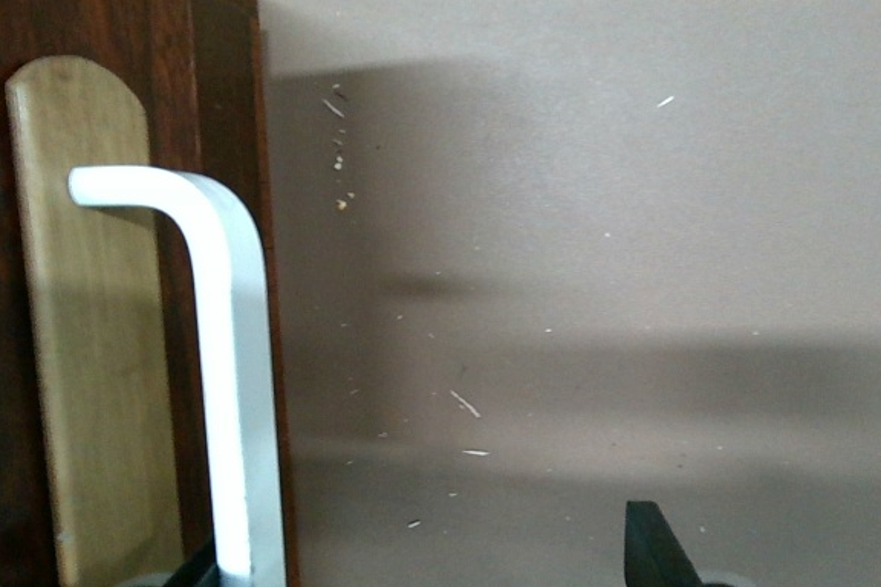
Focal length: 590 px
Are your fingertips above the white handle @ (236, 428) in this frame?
No

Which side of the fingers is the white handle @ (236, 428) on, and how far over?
Left 4 centimeters

